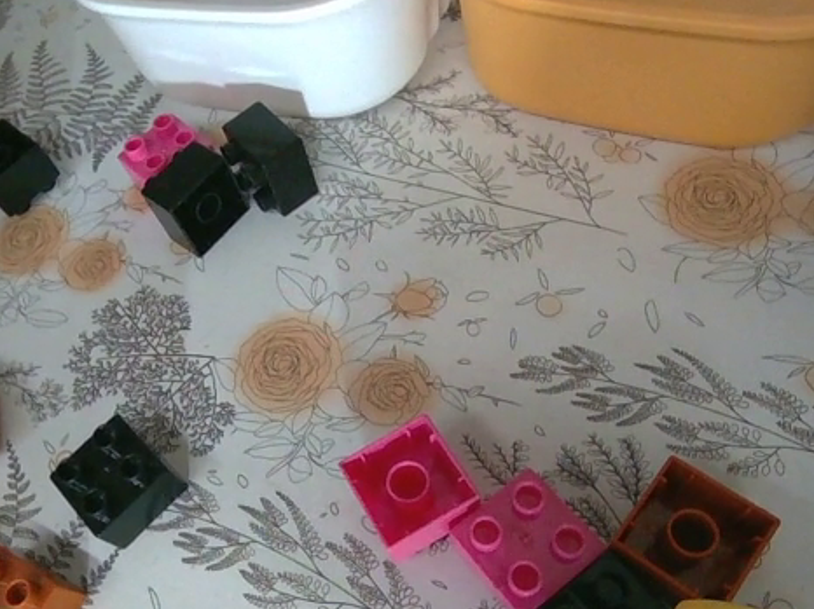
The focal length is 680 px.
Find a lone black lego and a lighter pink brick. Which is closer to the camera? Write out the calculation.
Lone black lego: at (117, 478), depth ≈ 22.7 cm
Lighter pink brick: at (531, 540), depth ≈ 19.5 cm
Comparison: 19.5 < 22.7
Closer to the camera: lighter pink brick
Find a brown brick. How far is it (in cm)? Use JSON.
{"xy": [697, 531], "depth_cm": 18.6}
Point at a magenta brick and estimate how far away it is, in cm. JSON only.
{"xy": [414, 482], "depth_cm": 20.6}
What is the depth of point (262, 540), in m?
0.23
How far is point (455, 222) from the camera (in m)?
0.27
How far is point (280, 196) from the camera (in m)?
0.28
